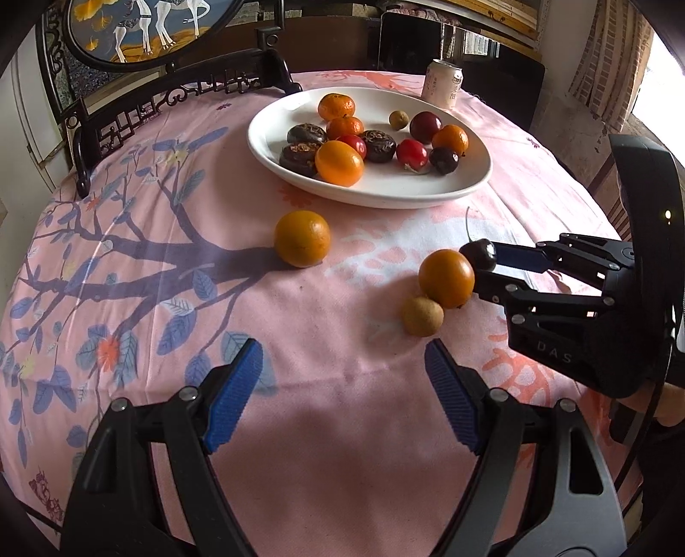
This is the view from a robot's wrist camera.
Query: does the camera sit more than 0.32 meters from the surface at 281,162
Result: No.
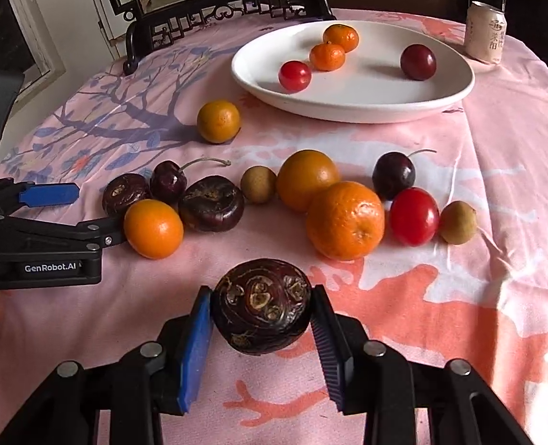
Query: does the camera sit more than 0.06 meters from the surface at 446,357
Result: Yes.
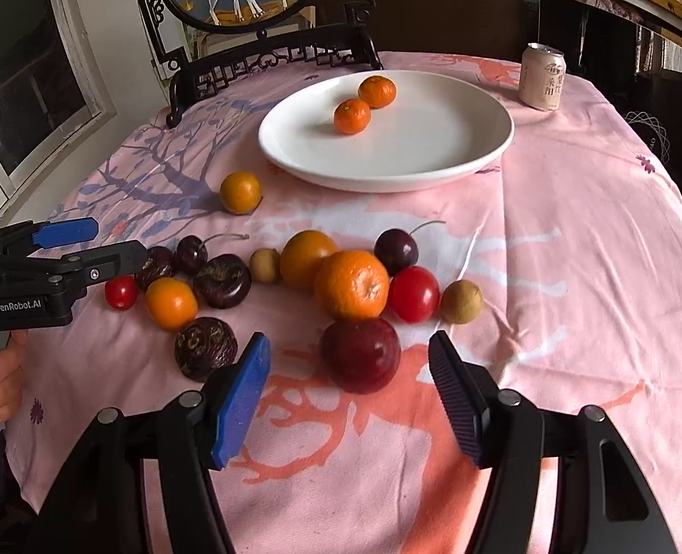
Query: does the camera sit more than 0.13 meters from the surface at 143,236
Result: Yes.
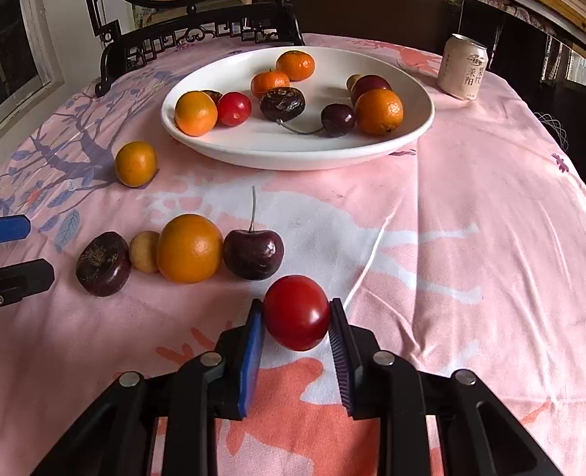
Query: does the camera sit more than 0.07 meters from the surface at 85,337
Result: Yes.
